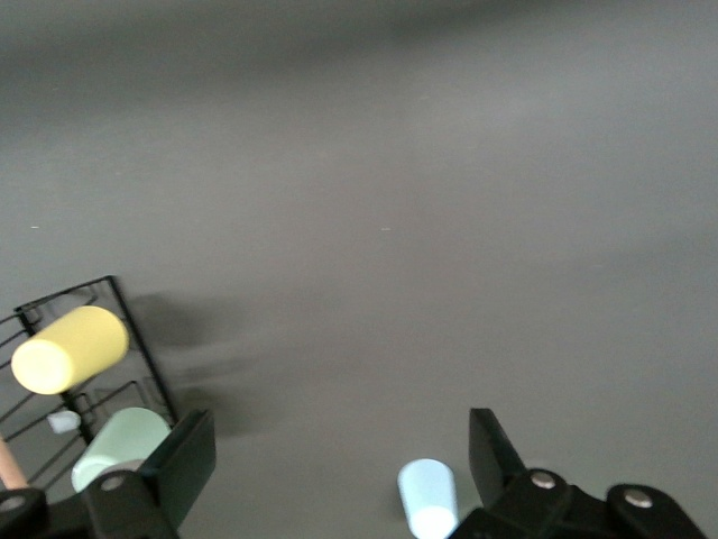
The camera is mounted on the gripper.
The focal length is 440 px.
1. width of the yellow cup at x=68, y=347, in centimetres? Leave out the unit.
6.8
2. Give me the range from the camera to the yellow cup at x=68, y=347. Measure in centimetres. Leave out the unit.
42.2
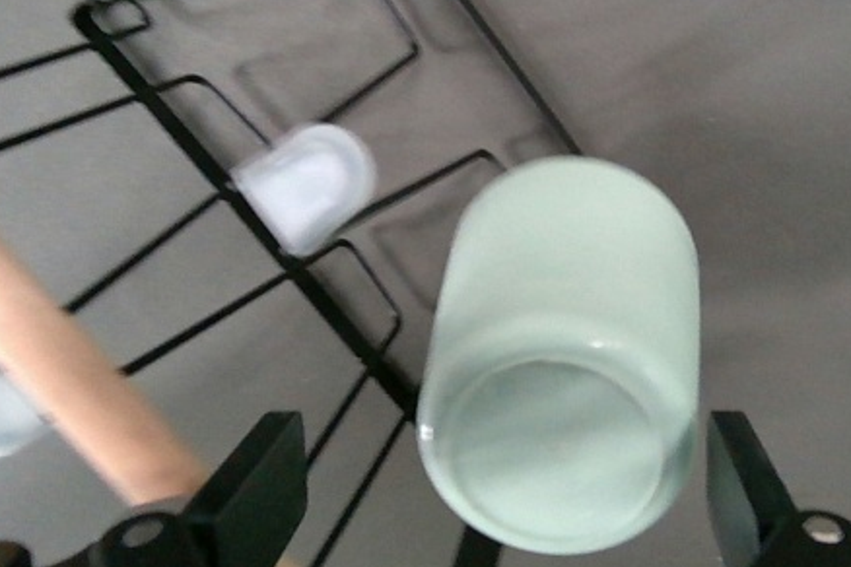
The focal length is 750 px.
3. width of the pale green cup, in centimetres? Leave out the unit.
5.8
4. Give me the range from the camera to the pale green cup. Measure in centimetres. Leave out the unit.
14.5
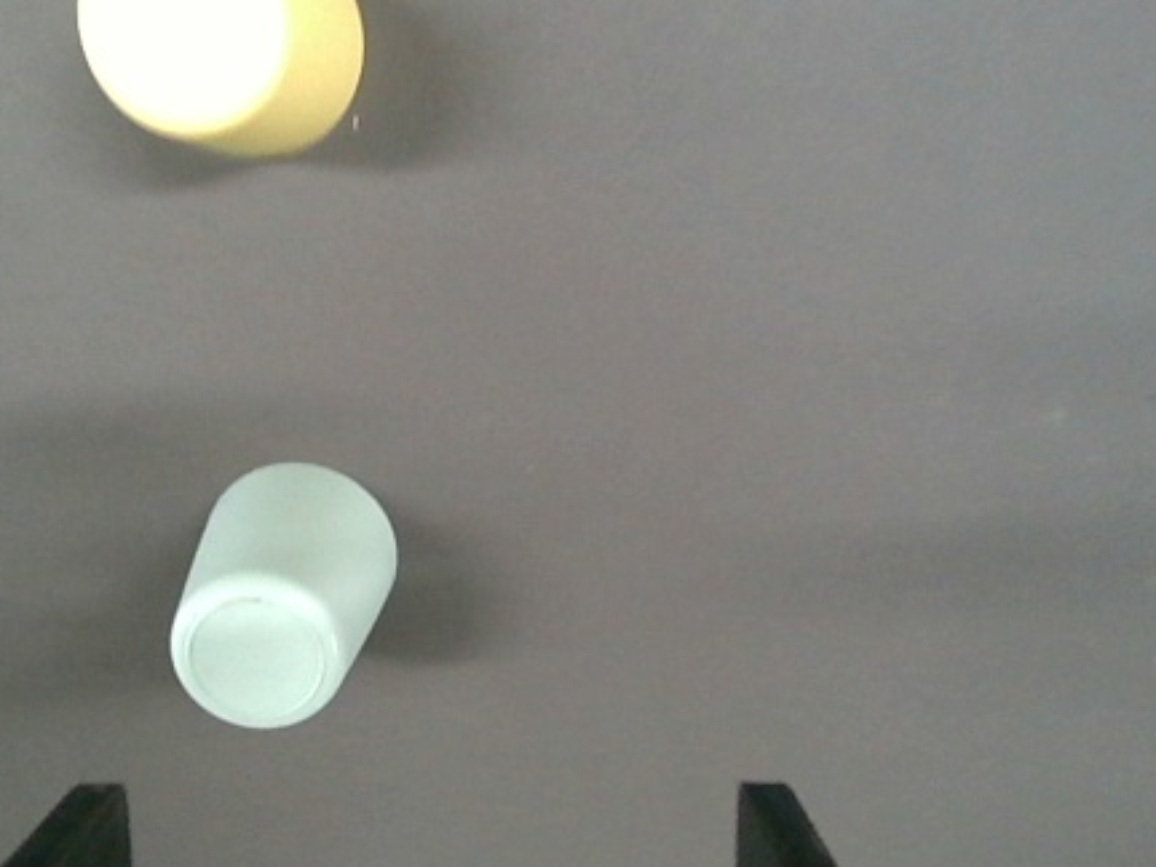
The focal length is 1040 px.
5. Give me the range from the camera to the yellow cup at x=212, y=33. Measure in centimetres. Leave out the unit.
27.1
